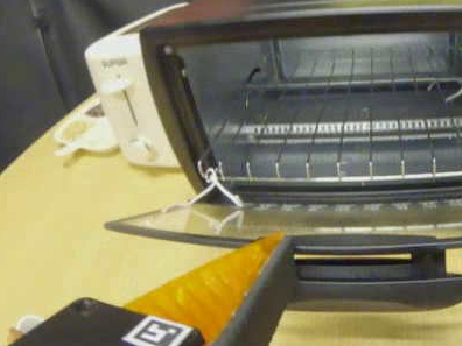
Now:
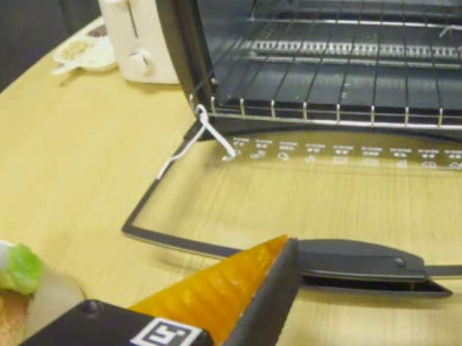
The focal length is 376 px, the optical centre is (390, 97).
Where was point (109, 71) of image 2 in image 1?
[111, 153]
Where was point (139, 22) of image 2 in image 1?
[137, 110]
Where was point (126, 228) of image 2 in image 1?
hidden
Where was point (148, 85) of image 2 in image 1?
[152, 168]
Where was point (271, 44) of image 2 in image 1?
[267, 128]
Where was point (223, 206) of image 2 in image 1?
hidden
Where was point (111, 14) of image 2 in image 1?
[108, 100]
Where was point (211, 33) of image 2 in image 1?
[209, 122]
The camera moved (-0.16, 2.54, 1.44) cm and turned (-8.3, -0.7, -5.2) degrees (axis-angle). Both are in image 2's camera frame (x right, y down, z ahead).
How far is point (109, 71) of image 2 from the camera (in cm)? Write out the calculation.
Same point in image 1: (111, 153)
Lens distortion: too large to triangulate
Depth by eye ≈ 35.1 cm
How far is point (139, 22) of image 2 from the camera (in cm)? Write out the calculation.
Same point in image 1: (137, 110)
Lens distortion: too large to triangulate
Depth by eye ≈ 27.9 cm
